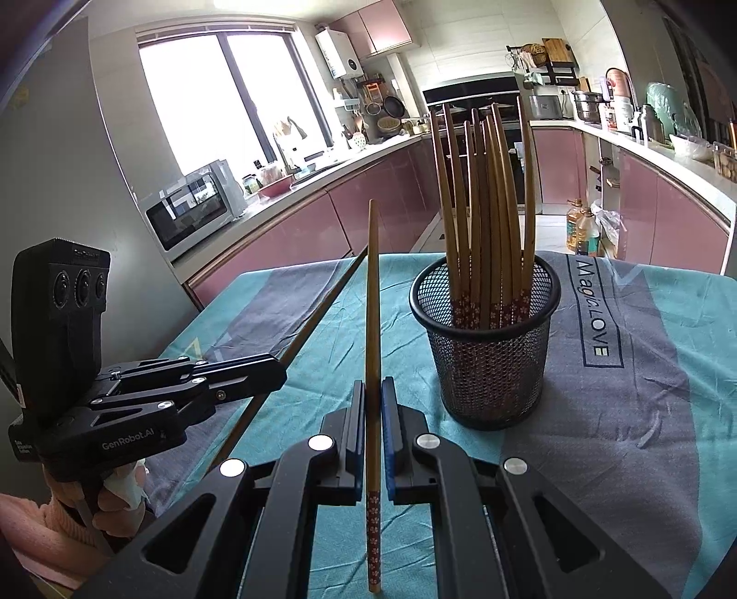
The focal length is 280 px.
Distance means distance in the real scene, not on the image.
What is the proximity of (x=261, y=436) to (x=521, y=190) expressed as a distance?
94.84 inches

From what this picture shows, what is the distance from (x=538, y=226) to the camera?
1.802 meters

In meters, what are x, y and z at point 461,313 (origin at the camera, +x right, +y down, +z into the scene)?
(0.061, -0.004, 0.182)

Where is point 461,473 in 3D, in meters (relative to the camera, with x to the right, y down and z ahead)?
(0.025, 0.041, 0.065)

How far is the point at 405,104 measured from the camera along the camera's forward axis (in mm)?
2187

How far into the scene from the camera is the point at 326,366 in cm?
28.8

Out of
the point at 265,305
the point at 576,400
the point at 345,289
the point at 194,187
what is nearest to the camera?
the point at 576,400

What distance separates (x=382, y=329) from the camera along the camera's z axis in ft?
1.003

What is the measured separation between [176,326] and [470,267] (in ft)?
2.219

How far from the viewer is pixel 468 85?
68.38 inches

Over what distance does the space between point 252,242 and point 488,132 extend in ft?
2.718

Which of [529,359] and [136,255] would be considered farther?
[136,255]

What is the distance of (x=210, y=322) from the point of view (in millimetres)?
478

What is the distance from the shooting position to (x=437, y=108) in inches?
79.49

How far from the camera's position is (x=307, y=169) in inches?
64.06

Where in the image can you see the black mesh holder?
(488, 349)

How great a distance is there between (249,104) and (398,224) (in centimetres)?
134.7

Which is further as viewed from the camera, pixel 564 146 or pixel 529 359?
pixel 564 146
